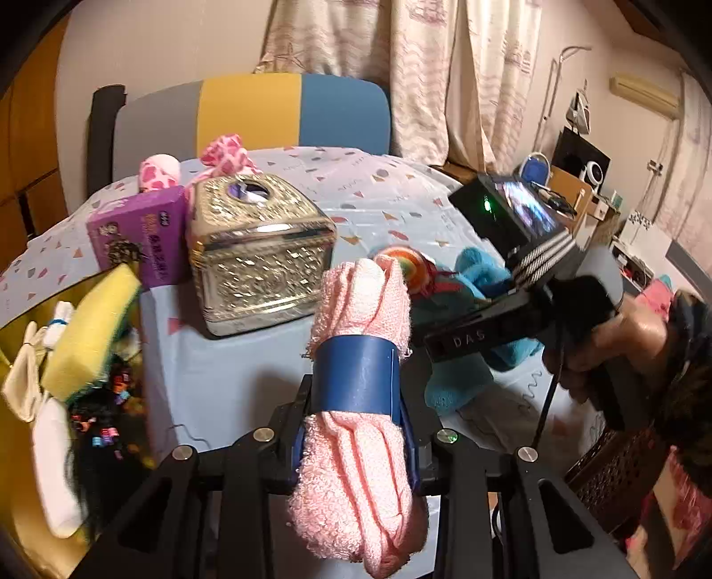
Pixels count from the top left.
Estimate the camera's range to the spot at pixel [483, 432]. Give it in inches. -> 7.5 inches
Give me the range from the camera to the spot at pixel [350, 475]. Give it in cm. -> 6.5 centimetres
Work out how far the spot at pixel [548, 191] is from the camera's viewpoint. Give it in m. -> 1.357 metres
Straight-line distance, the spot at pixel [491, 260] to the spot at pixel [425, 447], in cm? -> 28.5 centimetres
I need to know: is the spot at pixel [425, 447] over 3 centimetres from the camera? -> Yes
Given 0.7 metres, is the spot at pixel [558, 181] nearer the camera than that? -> No
